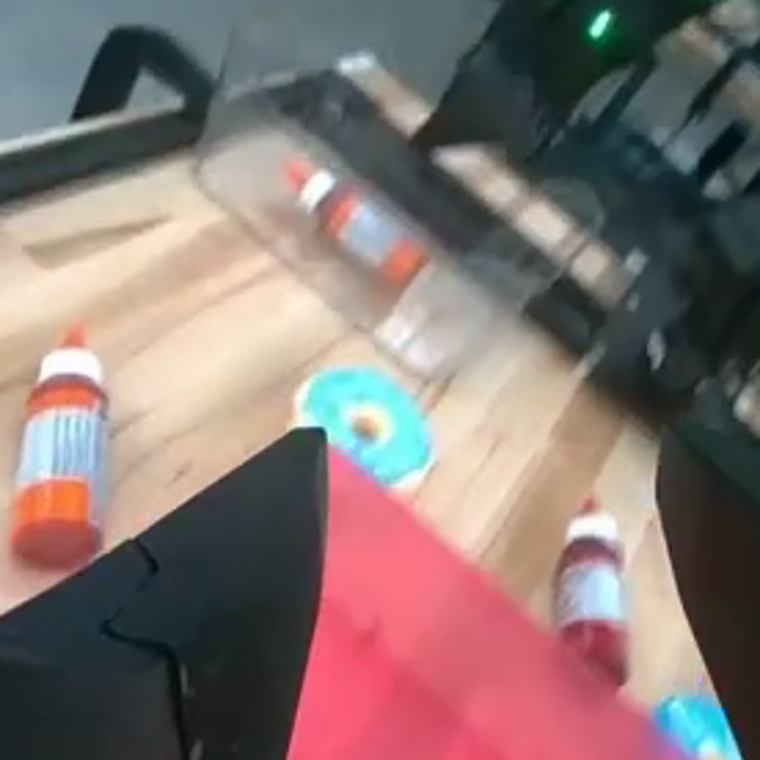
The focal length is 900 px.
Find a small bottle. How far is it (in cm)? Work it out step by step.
Position in the image: (61, 477)
Edge pixels: (24, 444), (106, 450)
Span in pixels = √((106 − 24)² + (450 − 444)²) = 82 px
True span ≈ 3.3 cm
Distance from the camera = focal length × true span / span in pixels = 900 × 3.3 / 82 = 36.2 cm
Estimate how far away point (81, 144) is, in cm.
54.3
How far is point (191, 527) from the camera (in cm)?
7.6
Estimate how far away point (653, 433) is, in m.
0.674
